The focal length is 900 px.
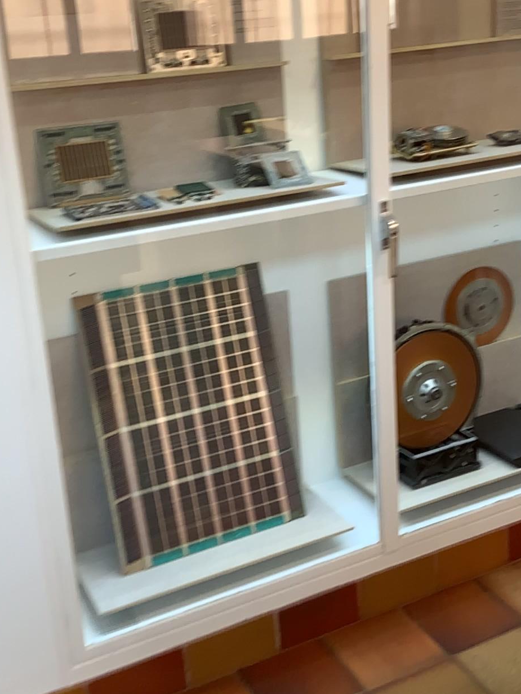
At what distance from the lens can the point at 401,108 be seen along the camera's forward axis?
2512 mm

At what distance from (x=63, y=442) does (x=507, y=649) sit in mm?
1241

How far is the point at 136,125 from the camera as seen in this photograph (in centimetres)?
218

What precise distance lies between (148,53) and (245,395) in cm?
94

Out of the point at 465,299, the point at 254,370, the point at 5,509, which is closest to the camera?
the point at 5,509

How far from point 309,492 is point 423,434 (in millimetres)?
390

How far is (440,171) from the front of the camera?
227cm

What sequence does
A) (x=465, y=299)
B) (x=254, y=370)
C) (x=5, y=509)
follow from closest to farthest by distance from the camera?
1. (x=5, y=509)
2. (x=254, y=370)
3. (x=465, y=299)

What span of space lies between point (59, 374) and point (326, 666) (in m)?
0.99

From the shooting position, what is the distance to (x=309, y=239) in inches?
101

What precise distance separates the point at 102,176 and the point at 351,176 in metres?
0.63

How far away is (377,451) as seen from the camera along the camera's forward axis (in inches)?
93.3

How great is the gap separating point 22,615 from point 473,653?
112cm

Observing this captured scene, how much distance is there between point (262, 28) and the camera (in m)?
2.26

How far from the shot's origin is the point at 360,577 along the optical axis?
2468 mm

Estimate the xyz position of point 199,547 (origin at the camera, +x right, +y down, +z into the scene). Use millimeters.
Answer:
(-161, 526, 2421)

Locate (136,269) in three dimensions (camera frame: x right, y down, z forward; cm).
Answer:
(-33, -20, 235)

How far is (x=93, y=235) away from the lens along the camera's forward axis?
1.94 metres

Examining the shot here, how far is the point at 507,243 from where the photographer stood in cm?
289

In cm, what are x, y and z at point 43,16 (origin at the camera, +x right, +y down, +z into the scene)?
(-50, -76, 201)

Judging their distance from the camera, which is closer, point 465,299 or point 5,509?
point 5,509

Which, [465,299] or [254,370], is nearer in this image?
[254,370]
